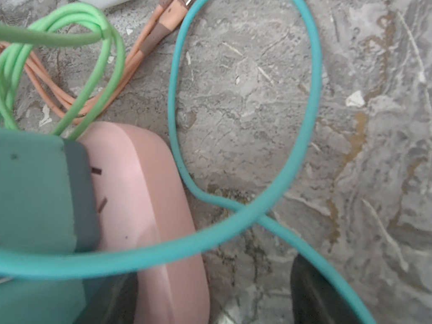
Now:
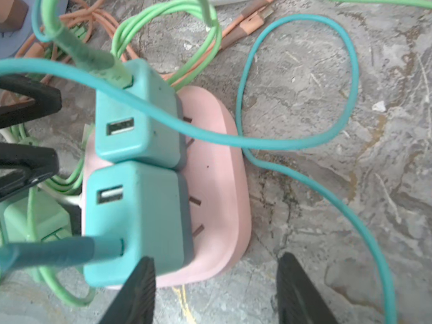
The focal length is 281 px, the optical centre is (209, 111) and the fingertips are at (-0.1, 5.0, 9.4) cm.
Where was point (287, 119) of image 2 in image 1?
[237, 136]
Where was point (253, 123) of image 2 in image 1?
[196, 149]
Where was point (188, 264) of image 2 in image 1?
out of view
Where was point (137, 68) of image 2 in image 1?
out of view
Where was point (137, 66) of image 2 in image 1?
out of view
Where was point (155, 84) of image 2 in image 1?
[1, 154]
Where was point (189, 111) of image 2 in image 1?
[97, 160]
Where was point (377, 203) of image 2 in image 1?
[370, 243]
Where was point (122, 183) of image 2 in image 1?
out of view
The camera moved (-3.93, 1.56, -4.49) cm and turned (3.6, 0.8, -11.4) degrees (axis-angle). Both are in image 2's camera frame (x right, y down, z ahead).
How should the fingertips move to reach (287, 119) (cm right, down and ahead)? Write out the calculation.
Match in image 1: (237, 136)
Lens distortion: small
Corrected for the turn = (237, 136) rotated by (-3.6, -0.8, 11.4) degrees = (226, 158)
Disparity in x = 226 − 287 = -61 px
Pixels from centre = 226 − 209 = 17 px
Depth = (focal length × move right − pixels from centre × move ahead) ÷ disparity = (281 × (-3.93) − 17 × (-4.49)) ÷ (-61) = (-1104.33 − (-76.33)) ÷ (-61) = -1028 ÷ (-61) = 16.9 cm
Right of the camera = (x − centre x) × depth ÷ focal length = (287 − 209) × 16.9 ÷ 281 = 4.7 cm
Down from the camera = (y − centre y) × depth ÷ focal length = (119 − 111) × 16.9 ÷ 281 = 0.5 cm
Offset = (right, down, depth) − fingertips = (4.7, 0.5, 16.9) − (-0.1, 5.0, 9.4) = (4.8, -4.5, 7.5) cm
Between the fingers? no
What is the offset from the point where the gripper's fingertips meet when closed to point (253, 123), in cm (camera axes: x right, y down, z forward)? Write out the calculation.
Match in image 1: (196, 149)
Lens distortion: small
Corrected for the turn = (196, 149) rotated by (-3.6, -0.8, 11.4) degrees = (183, 163)
Disparity in x = 183 − 253 = -70 px
Pixels from centre = 183 − 209 = -26 px
Depth = (focal length × move right − pixels from centre × move ahead) ÷ disparity = (281 × (-3.93) − (-26) × (-4.49)) ÷ (-70) = (-1104.33 − 116.74) ÷ (-70) = -1221.07 ÷ (-70) = 17.4 cm
Right of the camera = (x − centre x) × depth ÷ focal length = (253 − 209) × 17.4 ÷ 281 = 2.7 cm
Down from the camera = (y − centre y) × depth ÷ focal length = (123 − 111) × 17.4 ÷ 281 = 0.7 cm
Offset = (right, down, depth) − fingertips = (2.7, 0.7, 17.4) − (-0.1, 5.0, 9.4) = (2.8, -4.3, 8.0) cm
Between the fingers? no
